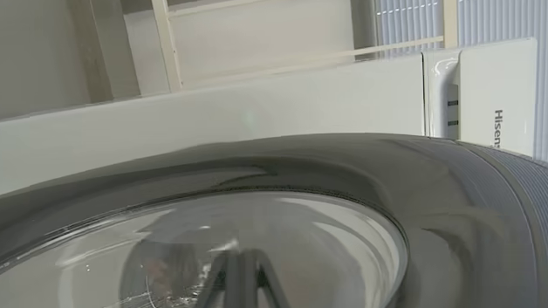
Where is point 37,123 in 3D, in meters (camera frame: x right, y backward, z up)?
(-0.250, -0.437, 0.032)

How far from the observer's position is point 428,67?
43.0cm

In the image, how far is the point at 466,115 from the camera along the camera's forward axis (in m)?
0.439

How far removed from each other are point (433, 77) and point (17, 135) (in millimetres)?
436

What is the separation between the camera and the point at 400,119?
0.438m

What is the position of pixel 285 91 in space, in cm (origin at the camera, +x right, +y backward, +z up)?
(1.1, -43.5, 6.3)

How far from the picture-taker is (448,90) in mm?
435

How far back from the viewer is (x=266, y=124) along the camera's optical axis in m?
0.438

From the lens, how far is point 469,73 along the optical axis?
0.433 metres

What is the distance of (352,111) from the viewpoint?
1.441 ft

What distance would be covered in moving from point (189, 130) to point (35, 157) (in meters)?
0.174

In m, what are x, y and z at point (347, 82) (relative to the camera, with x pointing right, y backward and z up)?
(0.073, -0.433, 0.071)

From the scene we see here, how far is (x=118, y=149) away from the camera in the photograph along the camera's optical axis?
1.456ft

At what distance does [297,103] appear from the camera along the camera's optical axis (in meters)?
0.438
